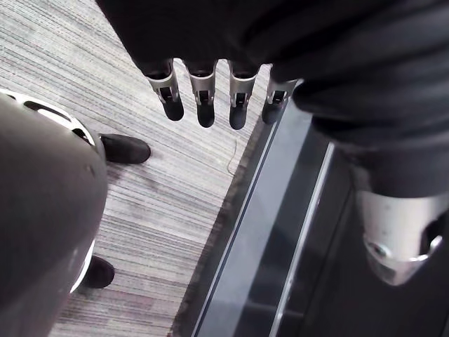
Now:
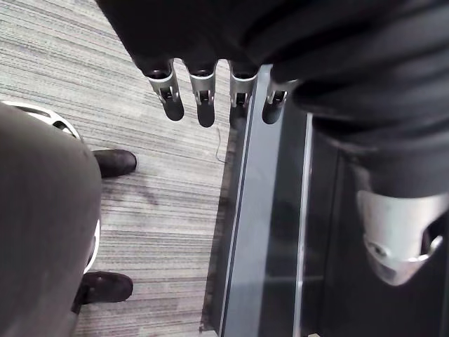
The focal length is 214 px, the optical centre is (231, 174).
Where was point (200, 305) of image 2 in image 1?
[175, 312]
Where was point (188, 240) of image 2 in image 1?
[179, 243]
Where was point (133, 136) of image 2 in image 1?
[153, 129]
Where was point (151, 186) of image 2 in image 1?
[158, 181]
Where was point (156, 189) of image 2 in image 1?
[162, 185]
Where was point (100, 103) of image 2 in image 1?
[130, 90]
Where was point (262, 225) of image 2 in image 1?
[256, 248]
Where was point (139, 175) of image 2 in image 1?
[149, 167]
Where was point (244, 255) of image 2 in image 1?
[231, 274]
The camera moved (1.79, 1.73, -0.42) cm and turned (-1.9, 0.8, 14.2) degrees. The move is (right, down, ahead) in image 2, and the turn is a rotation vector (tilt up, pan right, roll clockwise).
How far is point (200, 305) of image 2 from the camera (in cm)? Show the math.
Match in image 1: (175, 312)
Lens distortion: small
Corrected for the turn = (175, 312) rotated by (1.9, -0.8, -14.2) degrees = (207, 312)
Parallax in x = 207 - 200 = 7 px, too small to triangulate
Depth: about 63.7 cm
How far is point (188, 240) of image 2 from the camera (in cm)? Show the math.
Match in image 1: (179, 243)
Lens distortion: small
Corrected for the turn = (179, 243) rotated by (1.9, -0.8, -14.2) degrees = (194, 246)
Parallax in x = 194 - 188 = 6 px, too small to triangulate
Depth: about 62.3 cm
